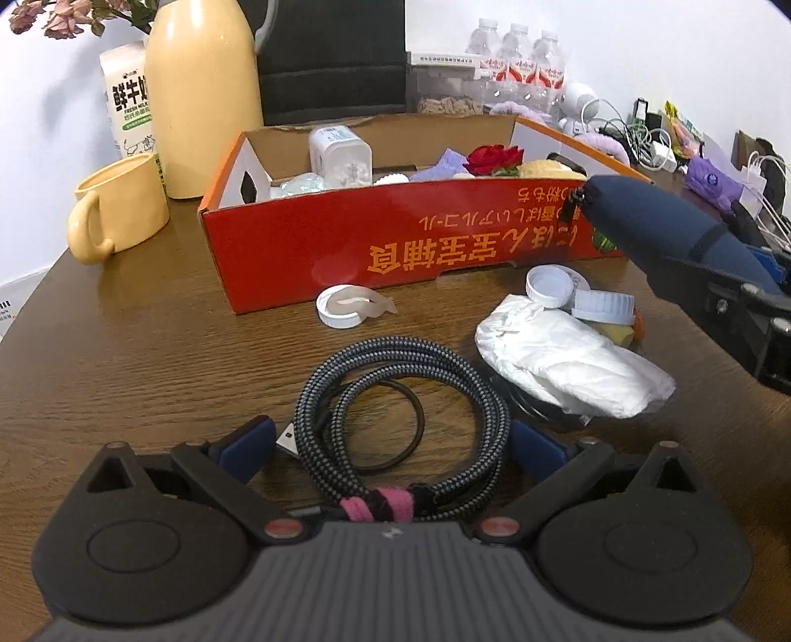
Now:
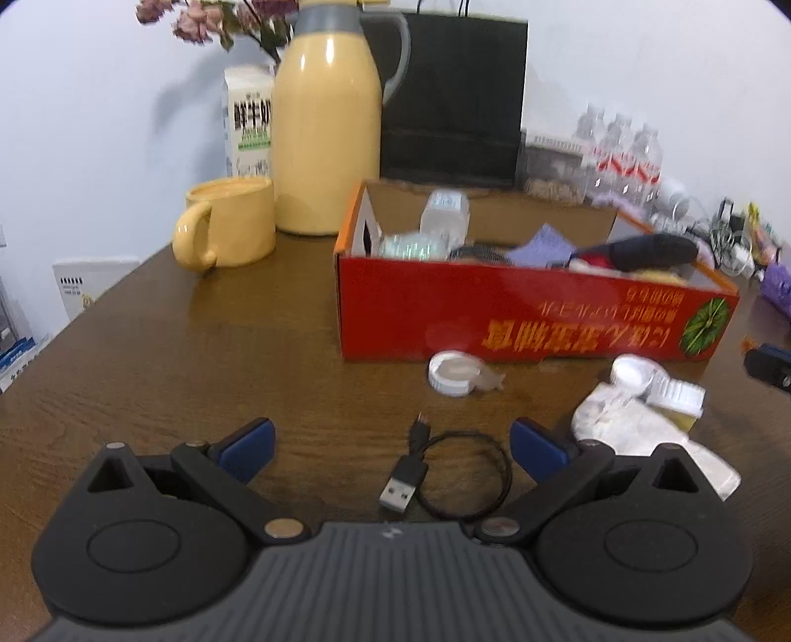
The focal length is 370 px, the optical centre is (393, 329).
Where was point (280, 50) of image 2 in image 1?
[151, 22]
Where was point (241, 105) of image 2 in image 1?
[119, 86]
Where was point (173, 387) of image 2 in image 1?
[89, 383]
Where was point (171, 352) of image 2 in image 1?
[84, 349]
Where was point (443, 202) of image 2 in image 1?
[322, 136]
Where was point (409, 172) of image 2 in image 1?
[296, 113]
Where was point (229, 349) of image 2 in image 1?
[133, 331]
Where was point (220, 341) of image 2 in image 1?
[124, 325]
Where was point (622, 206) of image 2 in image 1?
[522, 111]
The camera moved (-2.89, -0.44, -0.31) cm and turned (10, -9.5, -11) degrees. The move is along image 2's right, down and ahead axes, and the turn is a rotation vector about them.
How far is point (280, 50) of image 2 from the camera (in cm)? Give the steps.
Match in image 1: (151, 22)
Lens distortion: too large to triangulate
Estimated depth ≈ 42.9 cm
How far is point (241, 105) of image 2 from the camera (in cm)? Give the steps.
Match in image 1: (119, 86)
Lens distortion: too large to triangulate
Estimated depth ≈ 41.2 cm
